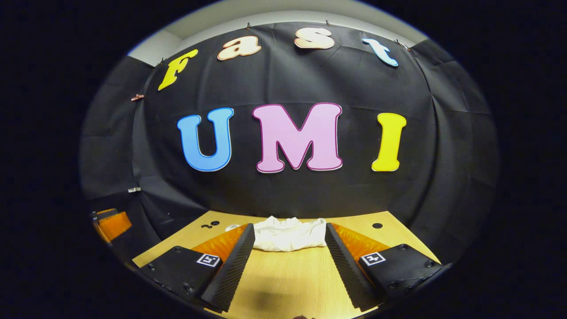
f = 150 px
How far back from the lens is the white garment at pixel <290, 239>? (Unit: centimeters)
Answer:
52.1
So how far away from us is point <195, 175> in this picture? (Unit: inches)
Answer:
26.4
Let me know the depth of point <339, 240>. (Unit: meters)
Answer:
0.101
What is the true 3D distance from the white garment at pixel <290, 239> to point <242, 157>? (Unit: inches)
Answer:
18.2
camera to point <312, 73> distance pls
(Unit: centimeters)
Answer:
48.6
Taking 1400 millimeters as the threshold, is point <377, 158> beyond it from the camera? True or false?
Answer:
false
